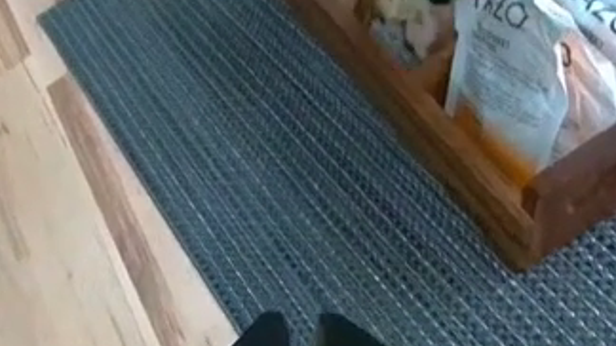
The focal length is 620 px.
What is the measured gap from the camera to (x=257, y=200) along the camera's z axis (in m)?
0.315

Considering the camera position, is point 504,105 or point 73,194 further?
point 73,194

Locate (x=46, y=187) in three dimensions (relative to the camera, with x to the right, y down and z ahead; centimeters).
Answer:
(-15.7, 0.8, 35.8)

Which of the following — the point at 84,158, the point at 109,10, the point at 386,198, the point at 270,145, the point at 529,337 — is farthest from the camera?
the point at 109,10

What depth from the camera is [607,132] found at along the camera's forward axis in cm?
21.8

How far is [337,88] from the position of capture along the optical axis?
33.9 cm

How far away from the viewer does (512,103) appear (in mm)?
240

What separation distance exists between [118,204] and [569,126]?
22.8 cm

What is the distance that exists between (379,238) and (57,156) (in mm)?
206

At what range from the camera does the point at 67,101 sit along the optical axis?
39.1cm

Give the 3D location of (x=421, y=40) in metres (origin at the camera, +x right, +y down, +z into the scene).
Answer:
(0.050, -0.059, 0.294)

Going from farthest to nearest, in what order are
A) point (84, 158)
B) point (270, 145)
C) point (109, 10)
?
point (109, 10) > point (84, 158) > point (270, 145)

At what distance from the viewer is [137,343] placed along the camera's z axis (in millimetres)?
290

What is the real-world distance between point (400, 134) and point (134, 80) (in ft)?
0.574

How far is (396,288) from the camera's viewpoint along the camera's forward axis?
273mm

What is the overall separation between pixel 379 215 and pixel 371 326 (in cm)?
5.4

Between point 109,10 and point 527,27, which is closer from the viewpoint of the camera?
point 527,27

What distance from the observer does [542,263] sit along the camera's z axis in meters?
0.262

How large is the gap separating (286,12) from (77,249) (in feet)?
0.608

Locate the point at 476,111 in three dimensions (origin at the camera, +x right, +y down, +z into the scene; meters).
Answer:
(0.067, -0.024, 0.260)

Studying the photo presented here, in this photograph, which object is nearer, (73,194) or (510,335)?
(510,335)

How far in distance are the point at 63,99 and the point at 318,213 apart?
0.198m

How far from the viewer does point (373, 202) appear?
11.73 inches
